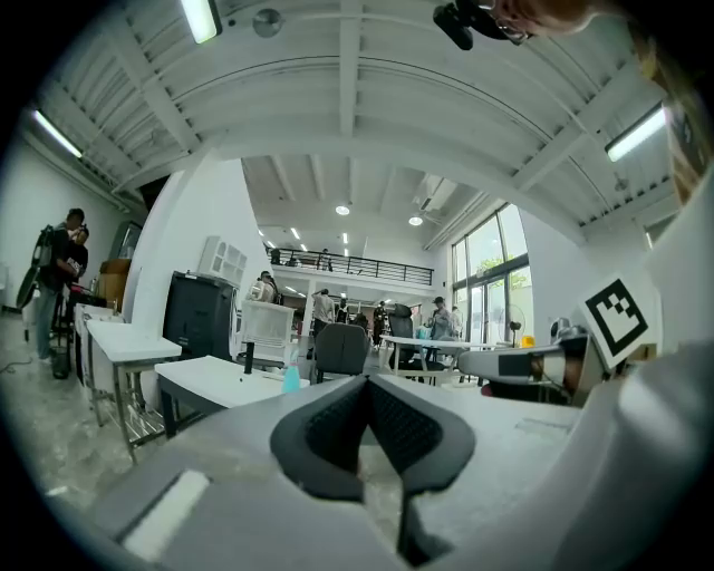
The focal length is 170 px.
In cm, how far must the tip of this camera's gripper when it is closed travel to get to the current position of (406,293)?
653.1

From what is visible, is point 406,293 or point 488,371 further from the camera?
point 406,293

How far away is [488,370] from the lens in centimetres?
11.9

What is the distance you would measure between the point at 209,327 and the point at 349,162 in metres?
5.624

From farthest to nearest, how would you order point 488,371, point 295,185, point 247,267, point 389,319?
1. point 295,185
2. point 247,267
3. point 389,319
4. point 488,371

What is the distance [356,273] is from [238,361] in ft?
18.595

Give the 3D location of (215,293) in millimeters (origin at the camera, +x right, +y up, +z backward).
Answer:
(-1310, -50, -1256)

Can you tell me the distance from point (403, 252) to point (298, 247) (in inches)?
193.07

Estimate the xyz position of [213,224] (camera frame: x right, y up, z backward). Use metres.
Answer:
(-2.524, 1.099, -2.260)

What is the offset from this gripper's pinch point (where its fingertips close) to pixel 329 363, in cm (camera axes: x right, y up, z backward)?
(-24.8, -53.4, -113.8)

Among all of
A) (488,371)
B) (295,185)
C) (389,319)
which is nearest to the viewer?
(488,371)

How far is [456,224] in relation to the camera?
4979 mm

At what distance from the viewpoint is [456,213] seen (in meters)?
4.633

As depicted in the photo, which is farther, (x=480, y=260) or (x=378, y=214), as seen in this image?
(x=378, y=214)

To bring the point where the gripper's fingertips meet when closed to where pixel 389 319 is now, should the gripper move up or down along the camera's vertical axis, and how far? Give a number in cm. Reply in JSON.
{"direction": "down", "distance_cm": 30.1}

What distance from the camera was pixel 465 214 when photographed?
4.476m

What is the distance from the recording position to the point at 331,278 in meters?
6.247

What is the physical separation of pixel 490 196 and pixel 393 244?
3892 millimetres

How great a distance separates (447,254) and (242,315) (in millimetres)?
6355

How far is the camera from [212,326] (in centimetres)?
119.3

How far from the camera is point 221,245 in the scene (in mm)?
2406

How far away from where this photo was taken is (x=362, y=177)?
5031 millimetres

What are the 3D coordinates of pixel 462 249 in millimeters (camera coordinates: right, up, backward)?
(3574, 1373, -5305)

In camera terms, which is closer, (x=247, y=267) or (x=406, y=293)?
(x=247, y=267)

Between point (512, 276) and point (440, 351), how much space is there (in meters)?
3.164

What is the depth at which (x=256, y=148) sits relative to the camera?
121.2 centimetres

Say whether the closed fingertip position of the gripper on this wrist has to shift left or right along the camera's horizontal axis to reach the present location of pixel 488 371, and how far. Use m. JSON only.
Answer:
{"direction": "right", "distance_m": 0.105}
